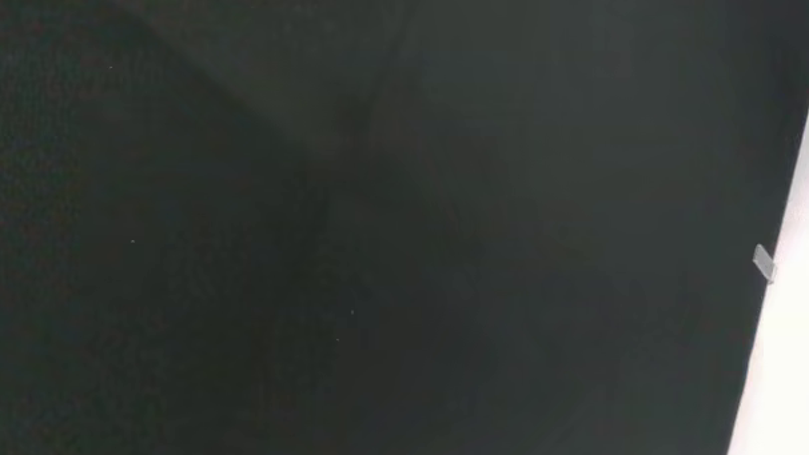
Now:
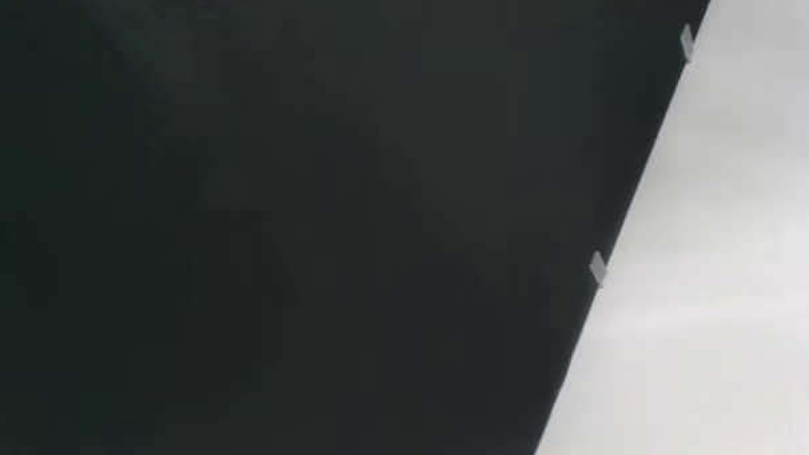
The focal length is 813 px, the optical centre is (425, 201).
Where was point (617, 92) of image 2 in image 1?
[754, 70]
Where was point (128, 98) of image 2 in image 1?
[238, 140]
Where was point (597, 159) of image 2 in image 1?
[742, 144]
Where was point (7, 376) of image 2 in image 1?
[156, 425]
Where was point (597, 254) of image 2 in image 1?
[760, 247]
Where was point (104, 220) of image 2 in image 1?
[231, 262]
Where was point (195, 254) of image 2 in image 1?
[324, 287]
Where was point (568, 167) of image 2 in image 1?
[710, 157]
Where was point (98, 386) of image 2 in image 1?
[246, 428]
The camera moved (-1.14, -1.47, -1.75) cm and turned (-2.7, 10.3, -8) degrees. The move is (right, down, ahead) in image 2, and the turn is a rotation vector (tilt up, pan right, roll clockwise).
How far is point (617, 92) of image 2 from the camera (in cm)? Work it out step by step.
Same point in image 1: (754, 70)
Lens distortion: small
Corrected for the turn = (754, 70) rotated by (2.7, -10.3, 8) degrees = (613, 74)
Disparity in y = 74 − 92 = -18 px
Pixels from centre = 74 − 201 = -127 px
Depth = (focal length × move down − pixels from centre × move ahead) / disparity = (813 × (-1.47) − (-127) × (-1.75)) / (-18) = (-1195.11 − 222.25) / (-18) = -1417.36 / (-18) = 78.7 cm
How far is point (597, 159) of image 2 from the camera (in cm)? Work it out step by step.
Same point in image 1: (742, 144)
Lens distortion: small
Corrected for the turn = (742, 144) rotated by (2.7, -10.3, 8) degrees = (591, 142)
Disparity in y = 142 − 159 = -17 px
Pixels from centre = 142 − 201 = -59 px
Depth = (focal length × move down − pixels from centre × move ahead) / disparity = (813 × (-1.47) − (-59) × (-1.75)) / (-17) = (-1195.11 − 103.25) / (-17) = -1298.36 / (-17) = 76.4 cm
